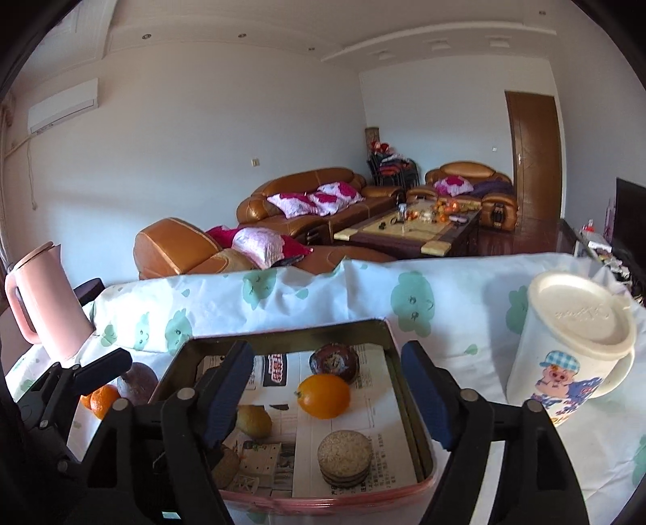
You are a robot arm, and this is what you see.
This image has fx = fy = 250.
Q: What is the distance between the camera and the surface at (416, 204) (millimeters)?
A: Roughly 2194mm.
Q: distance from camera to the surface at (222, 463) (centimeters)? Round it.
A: Roughly 12cm.
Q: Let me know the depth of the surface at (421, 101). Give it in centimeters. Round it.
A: Depth: 314cm.
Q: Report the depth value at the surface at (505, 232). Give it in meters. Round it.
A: Estimated at 2.47m.
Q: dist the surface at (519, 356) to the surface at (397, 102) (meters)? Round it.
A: Looks like 4.64m.
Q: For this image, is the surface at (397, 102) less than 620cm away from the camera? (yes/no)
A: yes
